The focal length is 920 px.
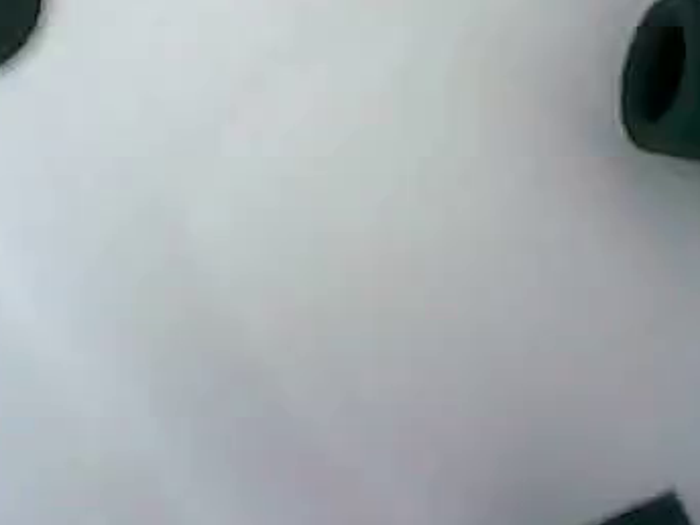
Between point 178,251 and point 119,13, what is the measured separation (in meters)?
0.028

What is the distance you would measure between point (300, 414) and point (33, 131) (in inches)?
1.65

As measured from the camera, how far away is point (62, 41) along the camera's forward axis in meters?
0.102

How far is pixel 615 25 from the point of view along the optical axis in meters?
0.122

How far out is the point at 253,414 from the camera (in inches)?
3.99

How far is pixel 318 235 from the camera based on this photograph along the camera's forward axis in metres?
0.106

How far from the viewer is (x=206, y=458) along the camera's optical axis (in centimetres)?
9.9

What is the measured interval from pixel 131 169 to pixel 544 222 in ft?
0.166

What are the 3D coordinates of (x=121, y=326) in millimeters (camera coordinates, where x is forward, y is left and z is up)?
(98, 24, -7)

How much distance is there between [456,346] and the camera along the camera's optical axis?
10.9 cm

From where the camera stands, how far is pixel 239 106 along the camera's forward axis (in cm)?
10.5

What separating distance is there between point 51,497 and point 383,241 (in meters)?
0.045

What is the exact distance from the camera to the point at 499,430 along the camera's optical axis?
11.0 centimetres

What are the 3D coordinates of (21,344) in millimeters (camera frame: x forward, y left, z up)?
(95, 34, -8)

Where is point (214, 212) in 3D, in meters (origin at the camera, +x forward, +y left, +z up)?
(0.103, 0.015, 0.006)

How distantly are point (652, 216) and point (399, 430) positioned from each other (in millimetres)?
44

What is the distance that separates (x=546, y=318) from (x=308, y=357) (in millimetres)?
30

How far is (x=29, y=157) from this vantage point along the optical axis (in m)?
0.098
